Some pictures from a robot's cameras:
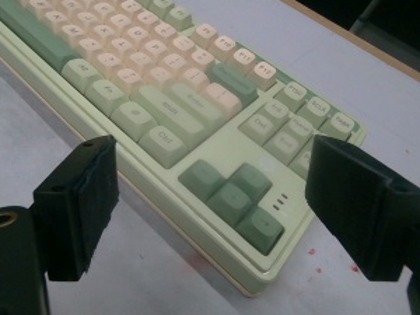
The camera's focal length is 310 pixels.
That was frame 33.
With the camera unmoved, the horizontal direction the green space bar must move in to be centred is right.
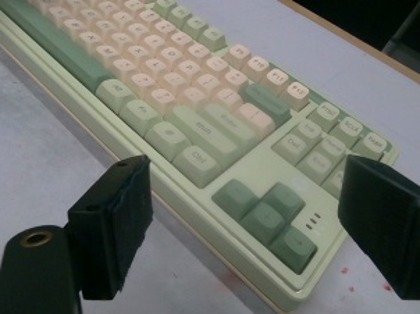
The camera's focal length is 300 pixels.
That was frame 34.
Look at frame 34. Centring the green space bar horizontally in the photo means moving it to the right.
